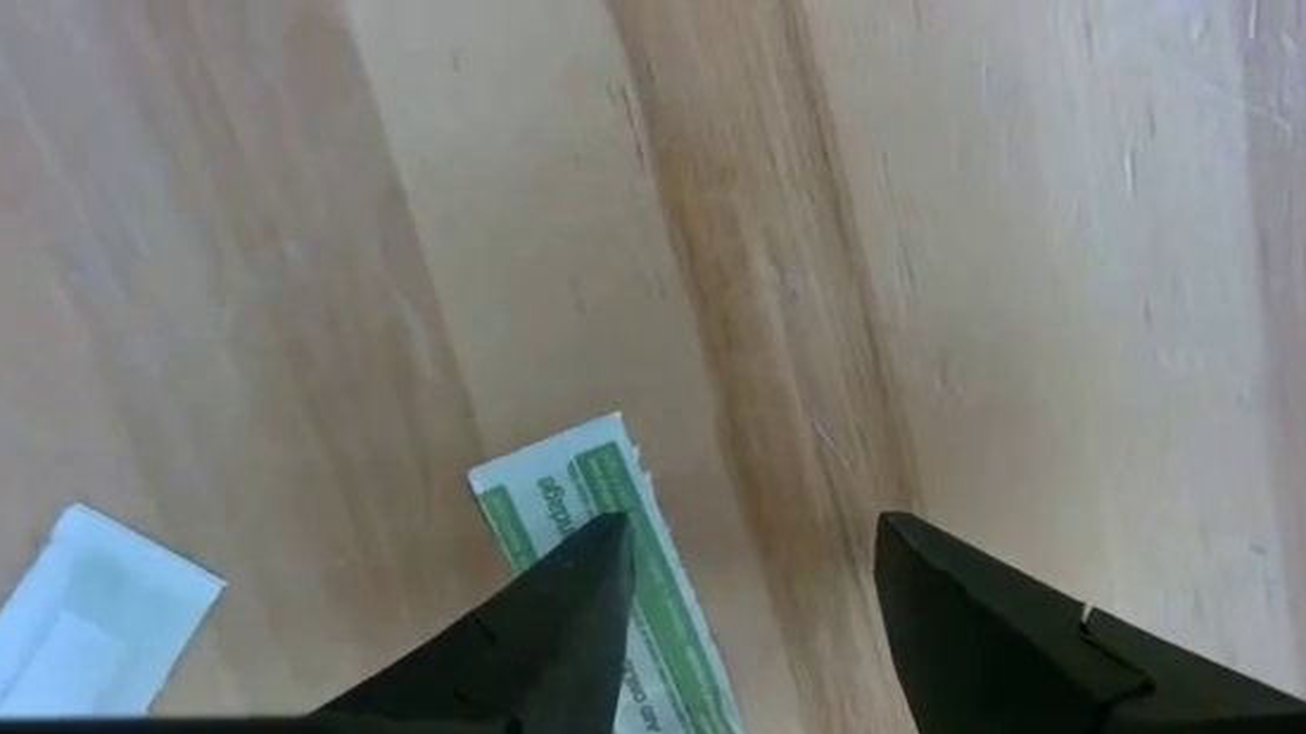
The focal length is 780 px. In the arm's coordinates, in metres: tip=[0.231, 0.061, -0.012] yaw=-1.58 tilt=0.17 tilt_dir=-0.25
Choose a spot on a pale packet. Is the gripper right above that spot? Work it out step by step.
Pale packet: at (72, 609)
Where the gripper would land: (771, 558)
Error right in the image: about -0.094 m
Error up in the image: about -0.004 m
Image right, in the arm's axes = (cos(yaw), sin(yaw)) = (cos(-1.58), sin(-1.58)) = (-0.009, -1.000)
Image up, in the arm's axes = (-sin(yaw), cos(yaw)) = (1.000, -0.009)
Move = error right * image right + error up * image up = -0.094 * (-0.009, -1.000) + (-0.004) * (1.000, -0.009) = (-0.003, 0.094) m
Goal = tip + move = (0.231, 0.061) + (-0.003, 0.094) = (0.228, 0.155) m
Length of the move = sqrt((-0.003)^2 + 0.094^2) = 0.094 m
Lined up (within 0.02 m)? 0.094 >= 0.02, so no
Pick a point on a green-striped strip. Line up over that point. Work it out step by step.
Green-striped strip: at (673, 649)
Where the gripper would land: (771, 558)
Error right in the image: about -0.014 m
Error up in the image: about -0.013 m
Image right, in the arm's axes = (cos(yaw), sin(yaw)) = (cos(-1.58), sin(-1.58)) = (-0.009, -1.000)
Image up, in the arm's axes = (-sin(yaw), cos(yaw)) = (1.000, -0.009)
Move = error right * image right + error up * image up = -0.014 * (-0.009, -1.000) + (-0.013) * (1.000, -0.009) = (-0.013, 0.014) m
Goal = tip + move = (0.231, 0.061) + (-0.013, 0.014) = (0.218, 0.075) m
Length of the move = sqrt((-0.013)^2 + 0.014^2) = 0.019 m
Lined up to begin with (within 0.02 m)? 0.019 < 0.02, so yes
